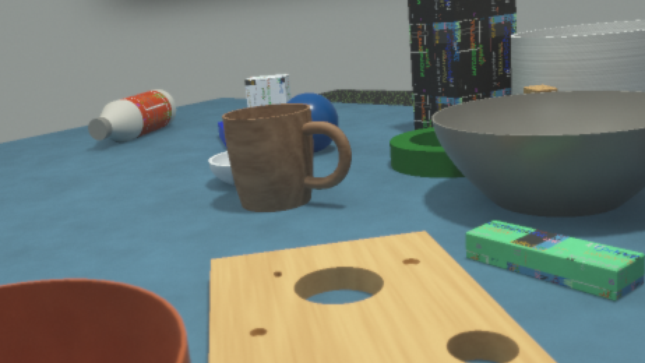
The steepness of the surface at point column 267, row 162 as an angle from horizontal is 86 degrees.
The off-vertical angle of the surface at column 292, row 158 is 4 degrees.
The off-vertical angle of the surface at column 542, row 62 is 0 degrees.
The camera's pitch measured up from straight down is 75 degrees.
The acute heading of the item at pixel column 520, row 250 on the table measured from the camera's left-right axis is 50 degrees.
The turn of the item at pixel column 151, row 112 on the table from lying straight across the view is 75 degrees.
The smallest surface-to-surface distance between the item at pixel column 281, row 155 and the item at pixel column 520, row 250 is 0.129 meters.
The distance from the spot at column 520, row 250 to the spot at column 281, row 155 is 0.204 meters.
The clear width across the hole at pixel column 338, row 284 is 0.047 meters.
